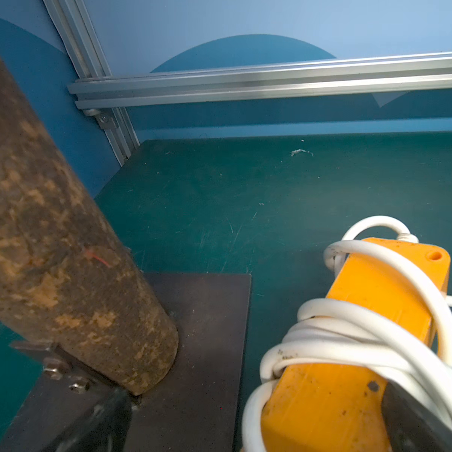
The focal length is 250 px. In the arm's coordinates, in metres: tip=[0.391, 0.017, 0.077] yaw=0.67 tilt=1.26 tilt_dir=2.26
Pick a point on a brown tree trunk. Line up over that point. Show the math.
Brown tree trunk: at (3, 226)
Spot straight below the gripper: (253, 387)
Offset right in the image ≈ -0.070 m
Offset up in the image ≈ 0.025 m
Image right, in the arm's axes = (cos(yaw), sin(yaw)) = (cos(0.67), sin(0.67)) = (0.784, 0.621)
Image up, in the arm's axes = (-sin(yaw), cos(yaw)) = (-0.621, 0.784)
Move = offset right × image right + offset up × image up = -0.070 × (0.784, 0.621) + 0.025 × (-0.621, 0.784) = (-0.070, -0.024) m
New position = tip + move = (0.391, 0.017) + (-0.070, -0.024) = (0.321, -0.007) m
Length of the move = √((-0.070)² + (-0.024)²) = 0.074 m
Lined up before the move (within 0.02 m)? 0.074 ≥ 0.02, so no
